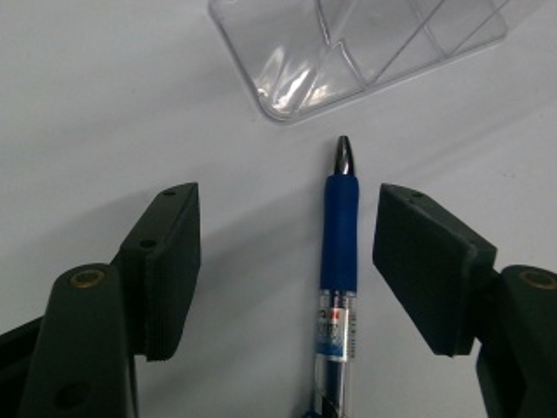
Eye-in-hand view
camera-to-blue pen at [340, 239] distance (m) = 0.123
direct distance point [13, 298]–the blue pen at [340, 239] (m) = 0.100
shallower of point [305, 352] and point [420, 79] = point [305, 352]
lens-to-point [321, 40] distance (m) = 0.151
depth reading for point [13, 298] (m) = 0.106
viewer distance to point [68, 54] (m) = 0.127
point [395, 162] distance to camera (m) = 0.146
